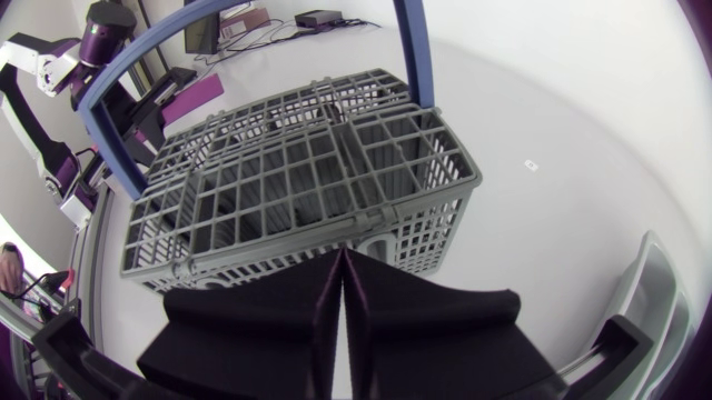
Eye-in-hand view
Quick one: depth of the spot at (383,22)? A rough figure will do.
about 0.75 meters
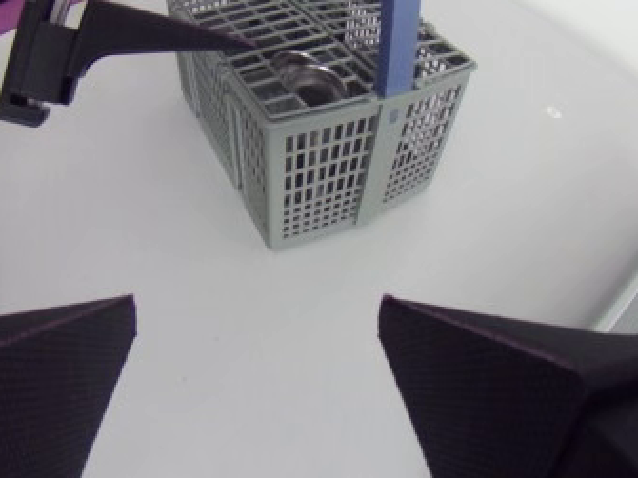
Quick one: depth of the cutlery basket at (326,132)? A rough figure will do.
about 0.22 meters
